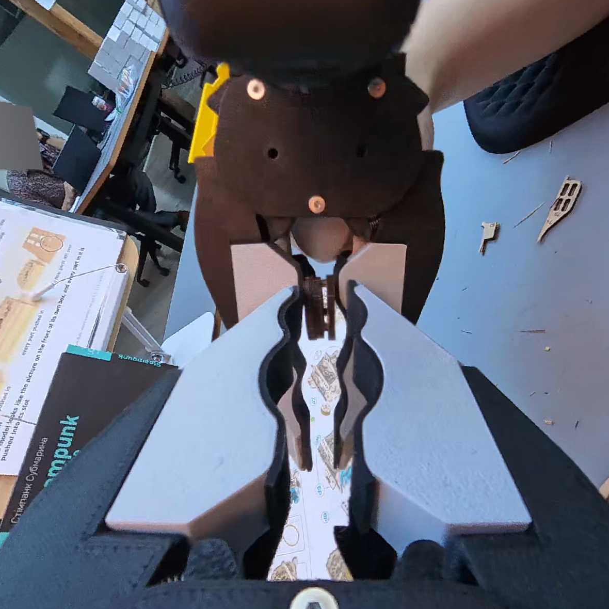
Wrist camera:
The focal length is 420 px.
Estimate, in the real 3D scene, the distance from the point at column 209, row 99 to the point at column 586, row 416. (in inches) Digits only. 9
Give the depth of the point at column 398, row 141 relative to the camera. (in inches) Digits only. 6
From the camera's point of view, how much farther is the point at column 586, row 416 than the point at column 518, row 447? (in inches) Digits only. 5
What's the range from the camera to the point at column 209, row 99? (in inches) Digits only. 6
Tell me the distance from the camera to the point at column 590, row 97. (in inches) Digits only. 11
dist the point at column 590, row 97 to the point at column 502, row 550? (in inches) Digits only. 13
